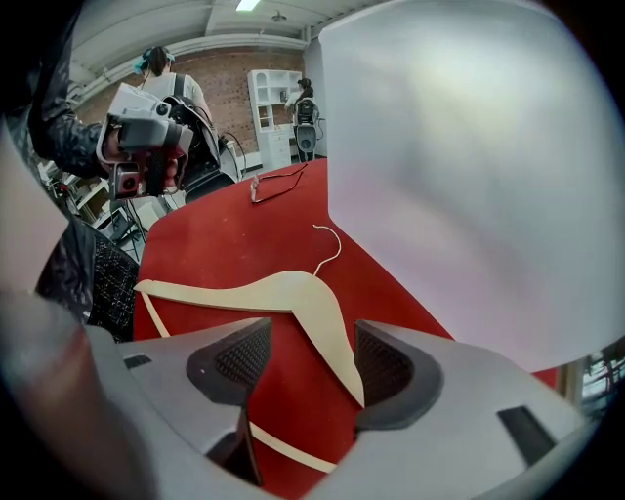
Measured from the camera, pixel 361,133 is 11.4 cm away.
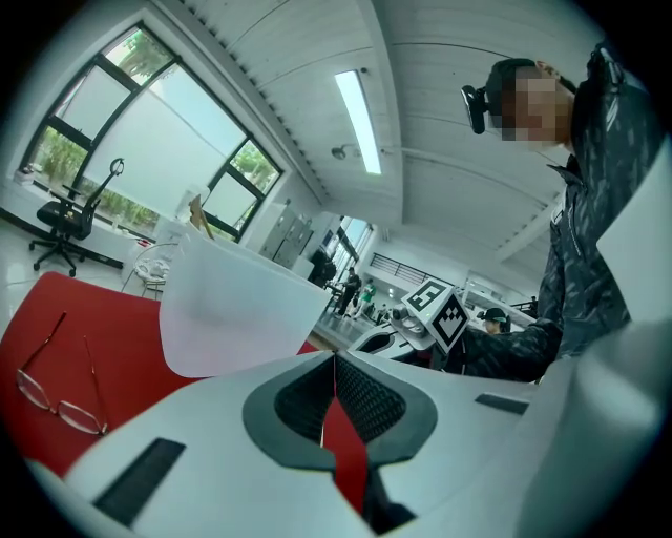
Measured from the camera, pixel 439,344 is 18.3 cm away.
